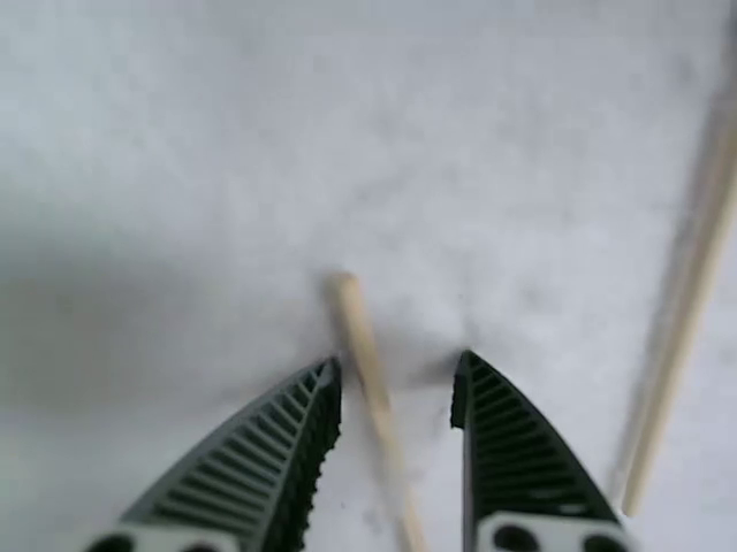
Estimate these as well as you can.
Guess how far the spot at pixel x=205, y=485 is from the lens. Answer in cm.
Around 8.8 centimeters.

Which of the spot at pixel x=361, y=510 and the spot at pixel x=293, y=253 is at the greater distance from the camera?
The spot at pixel x=361, y=510 lies farther out.

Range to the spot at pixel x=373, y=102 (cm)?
It's roughly 10.4 centimeters from the lens.

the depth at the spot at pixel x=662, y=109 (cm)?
I'd say 11.0 centimeters.

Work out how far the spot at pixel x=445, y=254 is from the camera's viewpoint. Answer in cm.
12.3 centimeters or so.

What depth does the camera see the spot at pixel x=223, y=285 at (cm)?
Estimated at 12.2 centimeters.

